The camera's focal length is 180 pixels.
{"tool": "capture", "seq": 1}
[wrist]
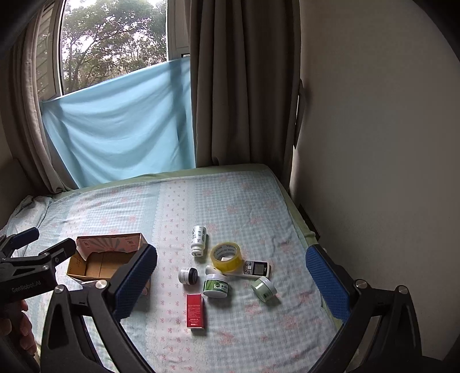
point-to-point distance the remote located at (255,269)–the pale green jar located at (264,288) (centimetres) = 9.6
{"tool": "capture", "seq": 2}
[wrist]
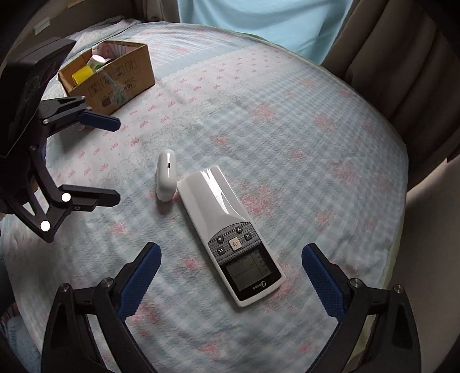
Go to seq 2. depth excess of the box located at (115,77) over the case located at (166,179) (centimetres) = 3.3
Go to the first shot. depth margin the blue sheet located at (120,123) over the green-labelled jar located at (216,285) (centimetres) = 47.2
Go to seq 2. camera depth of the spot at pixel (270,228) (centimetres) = 19.5
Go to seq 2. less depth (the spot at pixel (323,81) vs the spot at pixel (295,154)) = spot at pixel (295,154)
